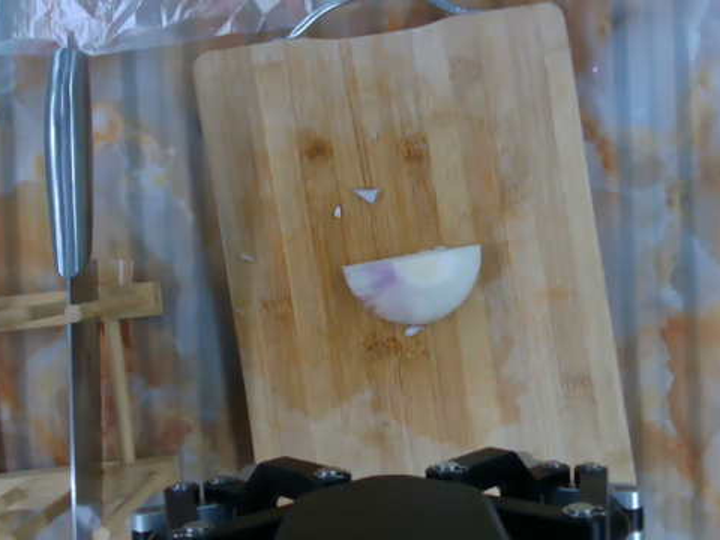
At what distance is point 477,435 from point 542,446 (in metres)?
0.04

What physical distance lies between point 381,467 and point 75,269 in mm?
217

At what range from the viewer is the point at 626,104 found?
443mm

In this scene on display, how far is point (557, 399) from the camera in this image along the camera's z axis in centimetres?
42.9

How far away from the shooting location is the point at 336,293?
1.415 feet

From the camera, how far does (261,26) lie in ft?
1.46

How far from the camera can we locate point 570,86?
1.403ft

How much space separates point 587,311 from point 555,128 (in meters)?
0.12

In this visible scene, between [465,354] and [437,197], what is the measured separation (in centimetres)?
10.2

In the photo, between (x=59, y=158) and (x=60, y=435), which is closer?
(x=59, y=158)

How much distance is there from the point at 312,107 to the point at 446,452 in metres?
0.23

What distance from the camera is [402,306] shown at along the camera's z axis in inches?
15.88

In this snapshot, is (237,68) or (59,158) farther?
(237,68)

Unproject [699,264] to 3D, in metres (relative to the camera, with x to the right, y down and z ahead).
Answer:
(0.227, -0.004, 0.443)

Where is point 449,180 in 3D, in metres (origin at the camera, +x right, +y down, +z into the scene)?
(0.057, -0.057, 0.429)

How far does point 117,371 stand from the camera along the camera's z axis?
0.44 metres

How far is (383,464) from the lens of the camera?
1.415 feet

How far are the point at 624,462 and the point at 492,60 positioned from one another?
27.2 centimetres

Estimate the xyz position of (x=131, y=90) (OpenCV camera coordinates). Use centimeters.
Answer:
(-14.8, -11.6, 45.1)

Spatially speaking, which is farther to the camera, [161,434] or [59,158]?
[161,434]

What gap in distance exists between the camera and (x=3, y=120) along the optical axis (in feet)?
1.49
